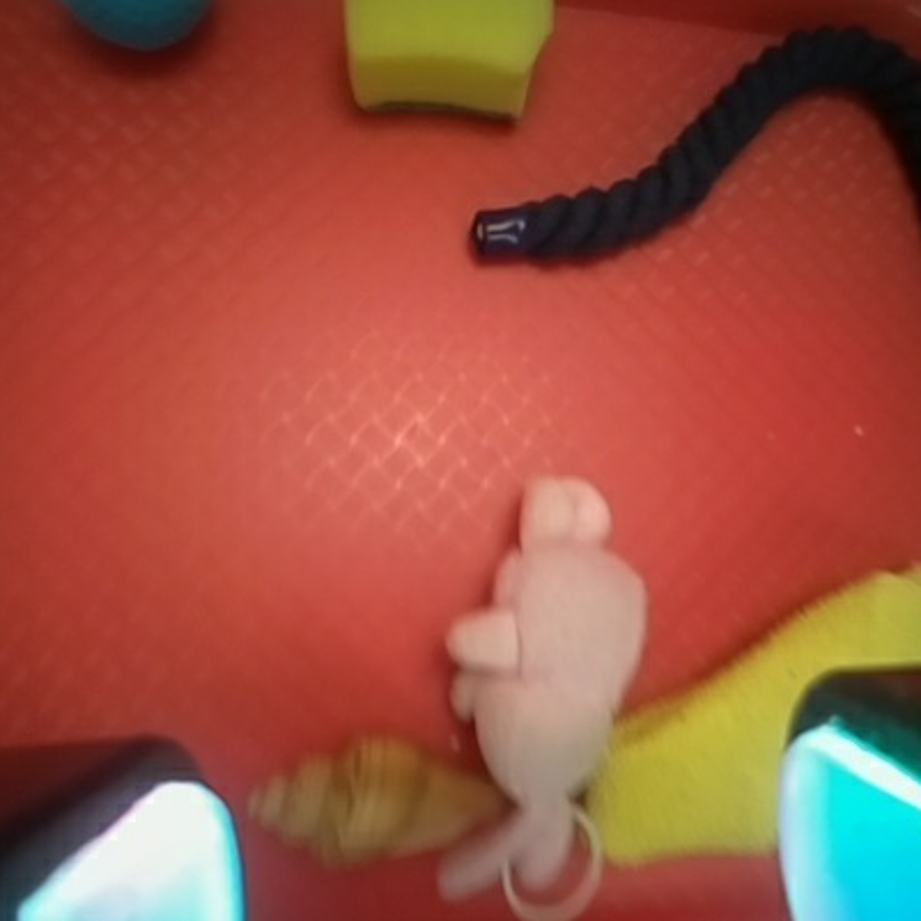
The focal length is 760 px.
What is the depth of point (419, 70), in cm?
20.0
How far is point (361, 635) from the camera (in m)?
0.202
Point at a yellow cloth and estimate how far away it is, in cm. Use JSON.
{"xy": [692, 768], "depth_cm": 20.2}
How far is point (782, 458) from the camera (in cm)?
22.8
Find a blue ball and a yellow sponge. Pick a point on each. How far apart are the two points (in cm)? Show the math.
Blue ball: pixel (136, 3), depth ≈ 18.2 cm
Yellow sponge: pixel (449, 33), depth ≈ 19.5 cm
Offset across the image ≈ 8.0 cm
Depth offset = 19.5 - 18.2 = 1.3 cm
Straight-line distance = sqrt(offset across the image^2 + depth offset^2) = sqrt(8.0^2 + 1.3^2) = 8.1 cm
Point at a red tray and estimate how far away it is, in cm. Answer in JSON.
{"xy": [194, 416], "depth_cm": 19.9}
